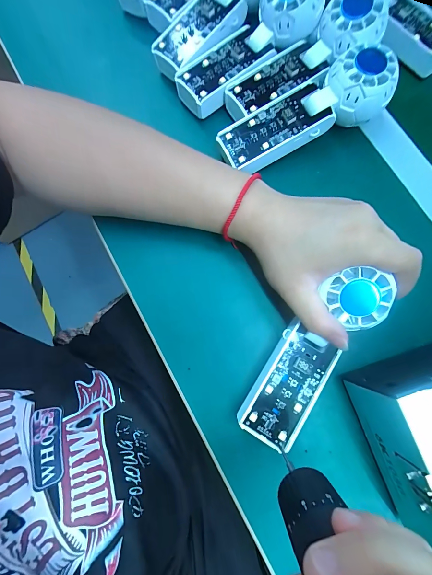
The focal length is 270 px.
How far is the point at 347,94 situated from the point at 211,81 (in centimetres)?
13.0

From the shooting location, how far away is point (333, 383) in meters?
0.245

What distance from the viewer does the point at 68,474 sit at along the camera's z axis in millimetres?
225

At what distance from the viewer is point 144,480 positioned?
26.7cm

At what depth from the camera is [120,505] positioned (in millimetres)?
239

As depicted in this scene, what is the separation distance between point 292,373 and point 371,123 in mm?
260

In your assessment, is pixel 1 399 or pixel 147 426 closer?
pixel 1 399

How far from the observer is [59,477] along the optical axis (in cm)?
22.0

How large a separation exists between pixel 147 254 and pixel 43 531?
241 millimetres

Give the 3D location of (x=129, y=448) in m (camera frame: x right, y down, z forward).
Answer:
(-0.088, 0.164, 0.271)

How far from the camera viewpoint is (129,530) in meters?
0.236

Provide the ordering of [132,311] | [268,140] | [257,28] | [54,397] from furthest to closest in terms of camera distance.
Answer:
[132,311], [257,28], [268,140], [54,397]

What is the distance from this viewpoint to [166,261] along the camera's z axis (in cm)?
28.6

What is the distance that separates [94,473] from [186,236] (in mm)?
231

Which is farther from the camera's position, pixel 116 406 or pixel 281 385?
pixel 116 406

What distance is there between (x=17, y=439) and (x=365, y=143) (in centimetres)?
42.7

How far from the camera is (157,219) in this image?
25.3 centimetres

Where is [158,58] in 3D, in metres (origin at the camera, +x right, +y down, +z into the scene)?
(-0.061, -0.242, 0.282)

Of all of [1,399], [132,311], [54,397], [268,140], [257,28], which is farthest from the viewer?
[132,311]

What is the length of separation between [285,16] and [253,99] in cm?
8.3

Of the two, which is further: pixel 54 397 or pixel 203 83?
pixel 203 83

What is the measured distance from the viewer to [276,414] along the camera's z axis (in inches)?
8.53

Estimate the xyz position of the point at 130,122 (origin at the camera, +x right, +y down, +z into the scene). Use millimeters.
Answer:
(-73, -140, 227)
